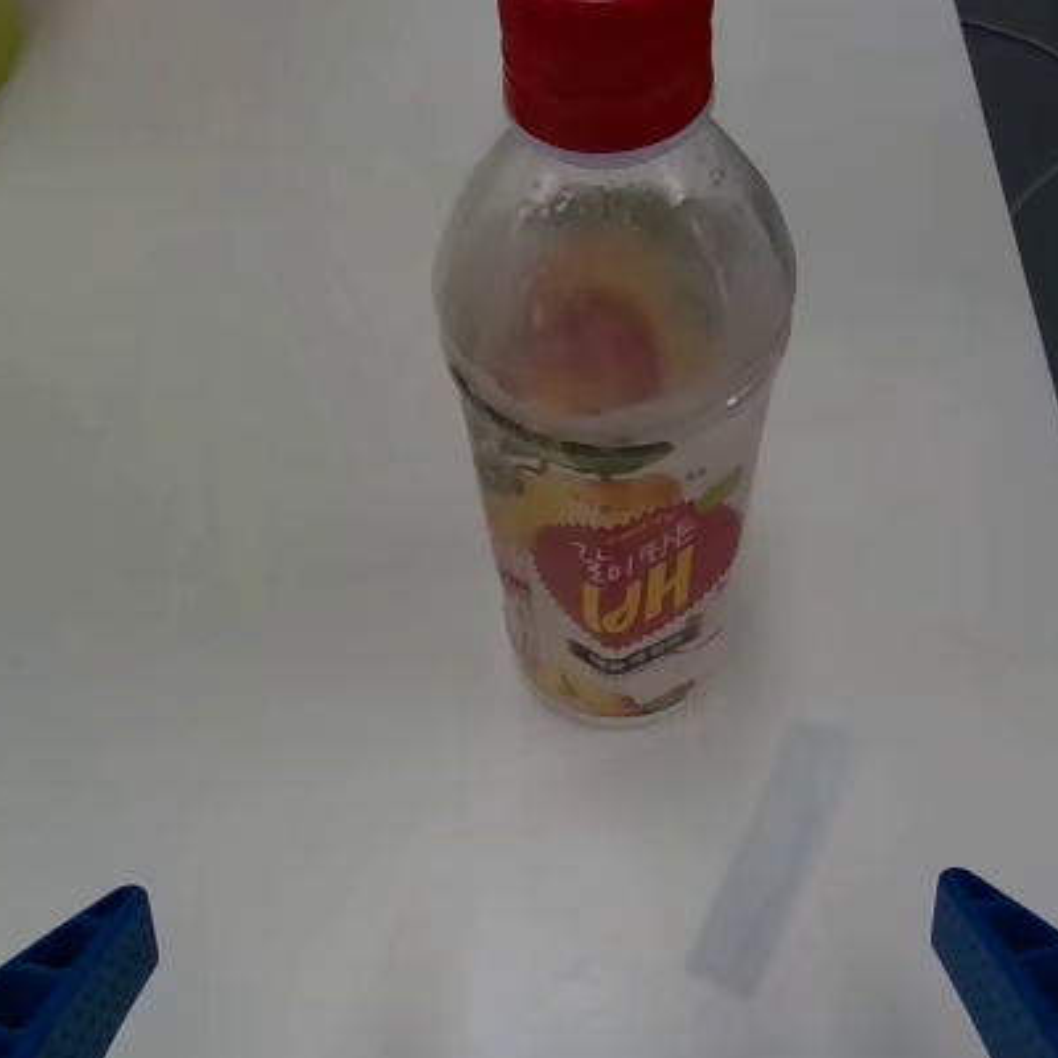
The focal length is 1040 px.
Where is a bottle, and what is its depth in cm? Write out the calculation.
Position in the image: (617, 313)
Endpoints: (438, 267), (786, 336)
Size in pixels = √((786 - 438)² + (336 - 267)²) = 355 px
Physical size ≈ 6.4 cm
Depth = focal length × physical size / size in pixels = 1040 × 6.4 / 355 = 18.7 cm
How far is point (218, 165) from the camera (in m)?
0.434
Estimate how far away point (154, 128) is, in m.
0.448
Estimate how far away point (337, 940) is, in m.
0.290
